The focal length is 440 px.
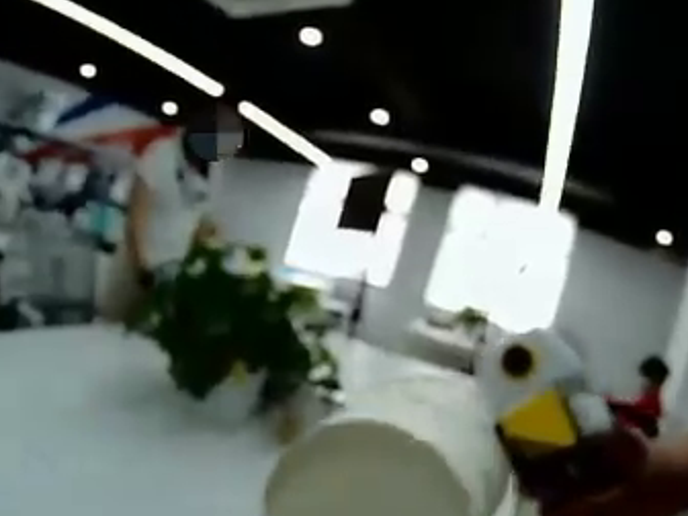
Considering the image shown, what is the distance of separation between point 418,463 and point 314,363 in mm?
696

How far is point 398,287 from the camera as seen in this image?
5.139m

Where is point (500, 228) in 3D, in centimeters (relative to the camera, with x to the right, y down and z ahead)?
(182.8, -39.7, 493.8)

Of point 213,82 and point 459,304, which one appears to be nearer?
point 213,82

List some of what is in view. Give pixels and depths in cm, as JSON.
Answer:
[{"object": "potted plant", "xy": [230, 322], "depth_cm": 67.6}]

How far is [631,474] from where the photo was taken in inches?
8.04

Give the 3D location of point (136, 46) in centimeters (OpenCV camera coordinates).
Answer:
(-179.6, -191.1, 314.3)

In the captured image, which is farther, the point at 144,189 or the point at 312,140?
the point at 312,140

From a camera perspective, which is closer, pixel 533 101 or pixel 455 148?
pixel 533 101

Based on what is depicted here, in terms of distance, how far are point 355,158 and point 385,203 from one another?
3.591 m

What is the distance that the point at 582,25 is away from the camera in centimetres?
169.0

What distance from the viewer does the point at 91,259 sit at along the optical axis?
8.042 feet

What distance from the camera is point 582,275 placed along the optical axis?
452.1cm

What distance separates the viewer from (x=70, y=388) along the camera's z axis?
0.687m

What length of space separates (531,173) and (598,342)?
207.9cm

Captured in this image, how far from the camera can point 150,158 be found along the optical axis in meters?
1.419

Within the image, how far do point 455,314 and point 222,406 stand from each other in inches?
157.73

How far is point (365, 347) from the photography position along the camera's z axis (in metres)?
1.947
